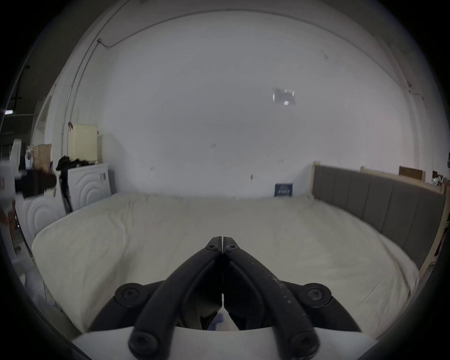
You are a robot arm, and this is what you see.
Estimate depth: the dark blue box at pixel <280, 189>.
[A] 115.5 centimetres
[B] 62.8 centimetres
[A]
